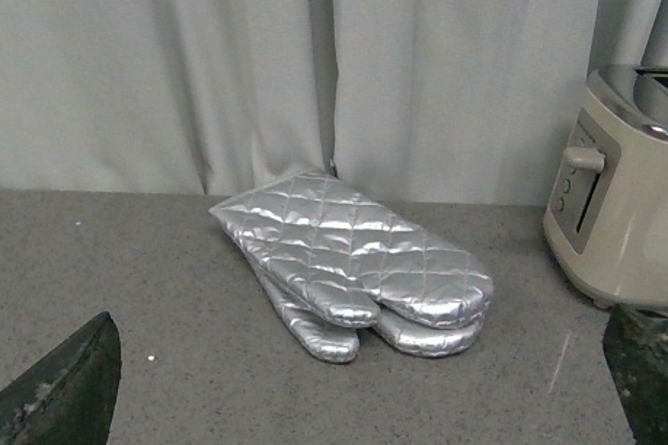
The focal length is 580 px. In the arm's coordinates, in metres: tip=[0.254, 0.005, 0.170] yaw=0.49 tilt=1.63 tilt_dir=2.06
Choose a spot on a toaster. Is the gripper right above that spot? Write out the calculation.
Toaster: pixel (665, 189)
Where the gripper would land: below the picture
Gap right in the picture ≈ 0.281 m
Gap up in the picture ≈ 0.327 m
Picture right, in the arm's axes = (cos(yaw), sin(yaw)) = (cos(0.49), sin(0.49)) = (0.882, 0.471)
Picture up, in the arm's axes = (-sin(yaw), cos(yaw)) = (-0.471, 0.882)
Move = gap right × picture right + gap up × picture up = 0.281 × (0.882, 0.471) + 0.327 × (-0.471, 0.882) = (0.094, 0.421) m
New position = tip + move = (0.254, 0.005) + (0.094, 0.421) = (0.348, 0.426) m
Length of the move = √(0.094² + 0.421²) = 0.431 m
Lined up (within 0.02 m)? 0.431 ≥ 0.02, so no
